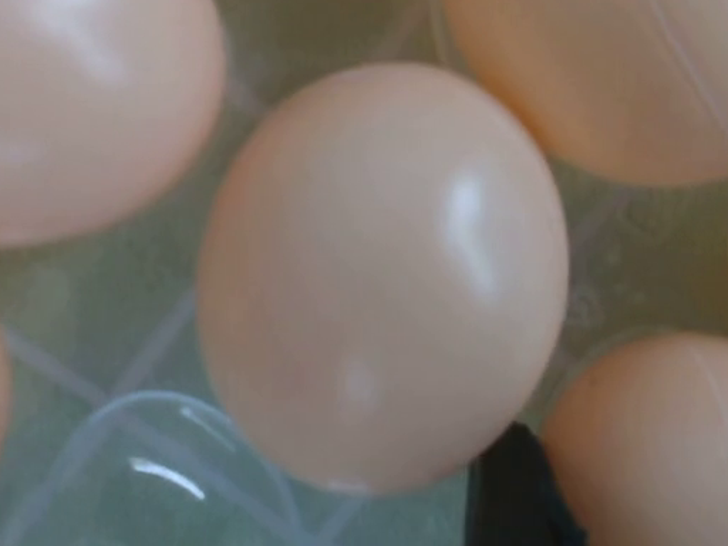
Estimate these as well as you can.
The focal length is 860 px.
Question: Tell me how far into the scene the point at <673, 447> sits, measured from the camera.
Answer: I'd say 0.106m.

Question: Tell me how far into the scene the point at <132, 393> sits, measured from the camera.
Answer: I'd say 0.140m.

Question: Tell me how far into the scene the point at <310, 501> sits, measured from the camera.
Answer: I'd say 0.148m.

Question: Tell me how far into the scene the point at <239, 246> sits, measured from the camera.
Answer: I'd say 0.102m.

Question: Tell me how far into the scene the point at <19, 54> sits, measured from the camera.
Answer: I'd say 0.089m.

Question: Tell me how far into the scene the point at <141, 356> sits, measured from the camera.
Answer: I'd say 0.139m.

